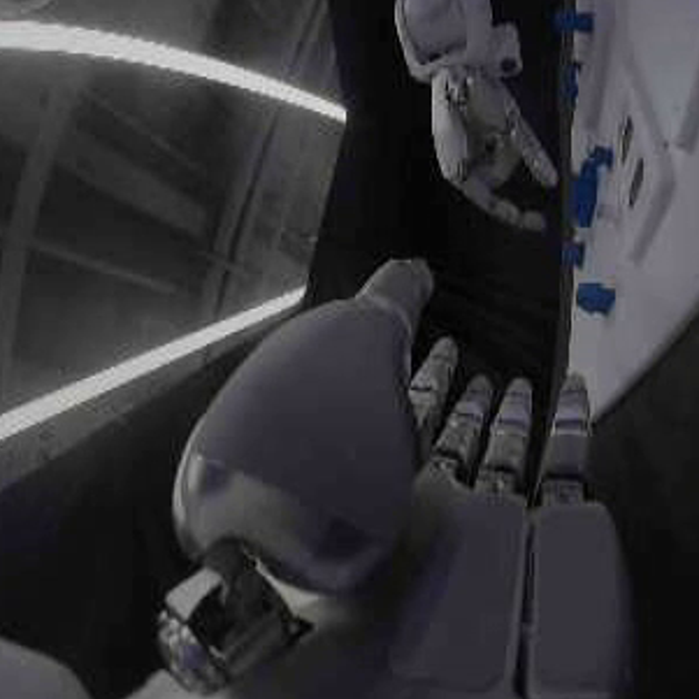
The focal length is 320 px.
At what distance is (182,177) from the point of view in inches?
77.05

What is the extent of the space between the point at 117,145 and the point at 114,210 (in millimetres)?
336

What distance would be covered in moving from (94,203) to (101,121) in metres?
0.409

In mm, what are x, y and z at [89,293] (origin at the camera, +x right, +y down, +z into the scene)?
(-1725, -216, 1709)

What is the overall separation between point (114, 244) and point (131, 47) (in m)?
1.130

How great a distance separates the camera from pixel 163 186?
6.137ft

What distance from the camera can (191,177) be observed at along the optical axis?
79.17 inches

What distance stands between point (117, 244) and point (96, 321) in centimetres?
45.0

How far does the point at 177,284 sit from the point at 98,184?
831 mm

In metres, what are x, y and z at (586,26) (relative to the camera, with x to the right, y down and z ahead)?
(0.203, -0.208, 0.163)

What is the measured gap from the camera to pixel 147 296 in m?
2.054

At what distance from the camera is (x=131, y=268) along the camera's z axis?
6.142ft

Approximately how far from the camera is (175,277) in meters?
2.168

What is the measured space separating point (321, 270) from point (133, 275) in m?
1.379

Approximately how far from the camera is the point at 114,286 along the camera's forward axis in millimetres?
1836

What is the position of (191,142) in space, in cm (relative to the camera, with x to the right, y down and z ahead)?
(-115.1, -113.5, 191.7)

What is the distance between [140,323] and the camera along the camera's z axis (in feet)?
6.793

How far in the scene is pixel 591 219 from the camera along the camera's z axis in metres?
0.229
